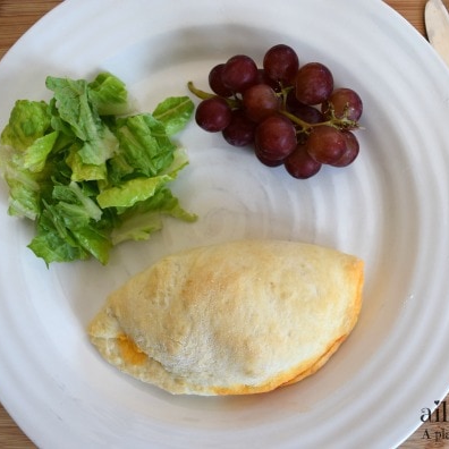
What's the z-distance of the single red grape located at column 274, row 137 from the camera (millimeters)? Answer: About 384 mm
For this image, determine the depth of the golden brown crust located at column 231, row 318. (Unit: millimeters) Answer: About 372 mm
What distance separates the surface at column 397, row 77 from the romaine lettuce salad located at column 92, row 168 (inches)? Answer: About 6.2 in
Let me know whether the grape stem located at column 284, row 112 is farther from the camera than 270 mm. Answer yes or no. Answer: Yes
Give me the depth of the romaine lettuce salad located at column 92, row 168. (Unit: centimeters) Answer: About 38.6 cm
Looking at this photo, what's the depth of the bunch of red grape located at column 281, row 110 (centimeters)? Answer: About 39.7 cm
